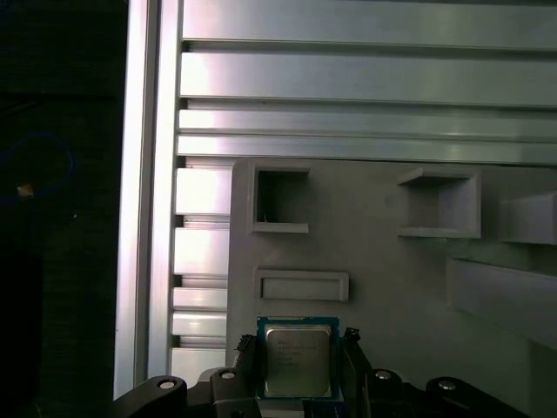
### How far away does the cpu at (298, 360) sit from the point where this was shot?
A: 5.5 centimeters
B: 15.1 centimeters
C: 9.1 centimeters
D: 3.3 centimeters
B

### Camera distance of the point at (425, 99)?
A: 43.2 centimeters
B: 23.3 centimeters
C: 80.0 centimeters
B

### Report the depth value at the point at (50, 117).
A: 56.7 centimeters
B: 109.9 centimeters
B

### Depth-wise, the point at (297, 67) or the point at (550, 233): which comes first?
A: the point at (297, 67)
B: the point at (550, 233)
B

